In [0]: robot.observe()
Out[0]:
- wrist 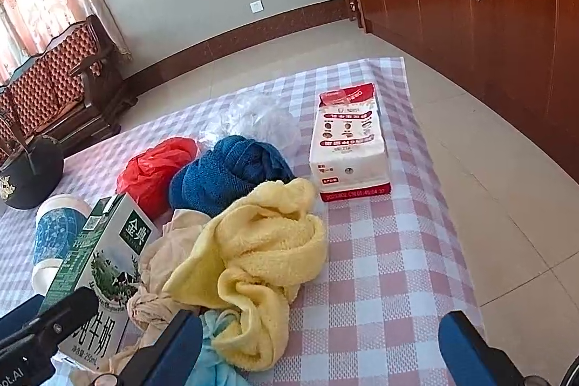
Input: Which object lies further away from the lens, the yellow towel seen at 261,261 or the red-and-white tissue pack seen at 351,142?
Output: the red-and-white tissue pack
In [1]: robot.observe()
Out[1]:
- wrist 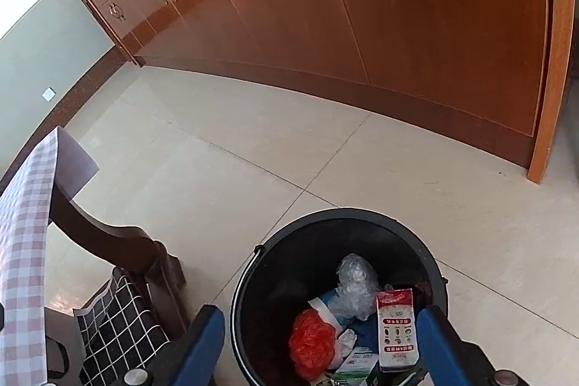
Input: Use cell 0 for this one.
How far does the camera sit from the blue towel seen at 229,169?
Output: around 23.3 centimetres
